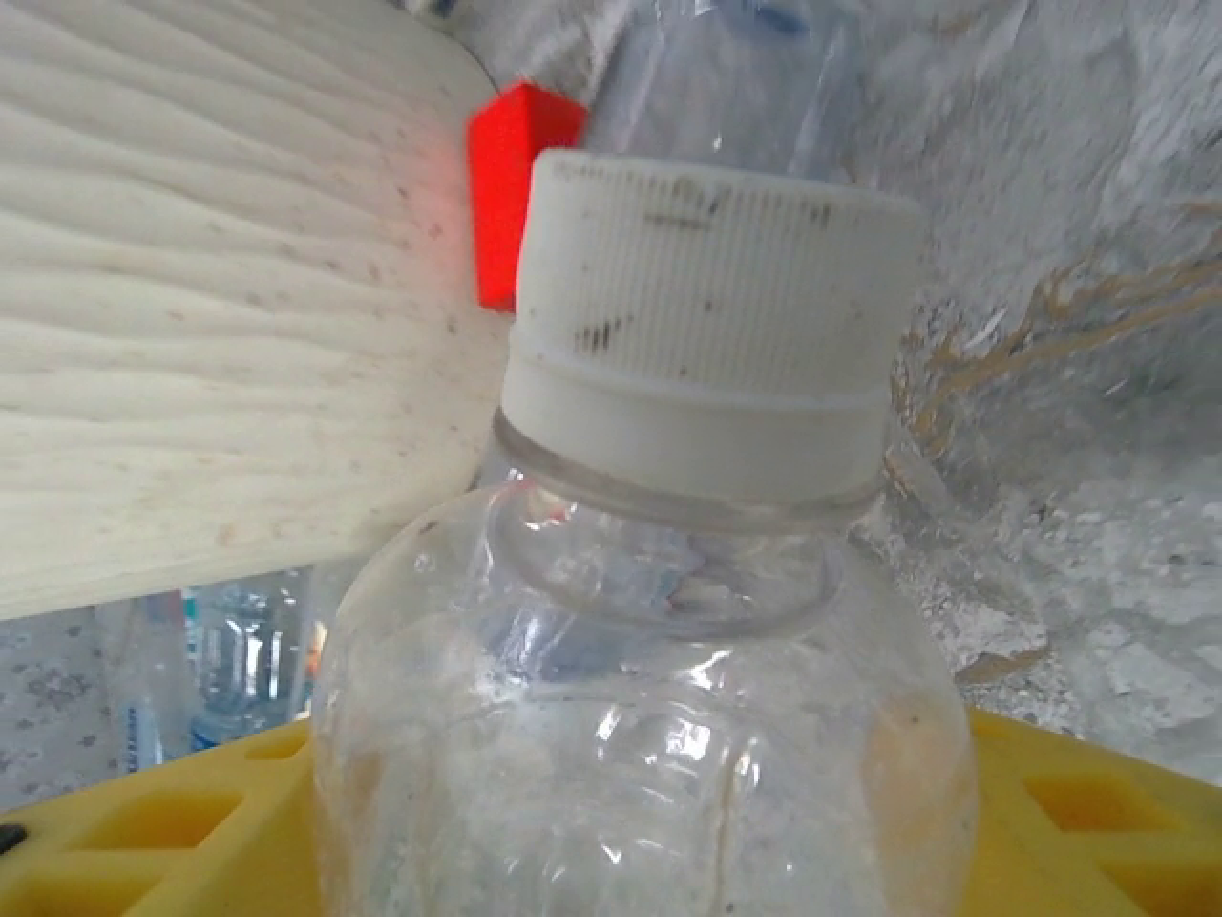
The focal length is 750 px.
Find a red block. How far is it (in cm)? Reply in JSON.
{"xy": [531, 119], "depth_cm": 21.0}
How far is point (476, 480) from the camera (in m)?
0.273
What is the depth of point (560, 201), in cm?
7.5
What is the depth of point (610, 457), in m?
0.077
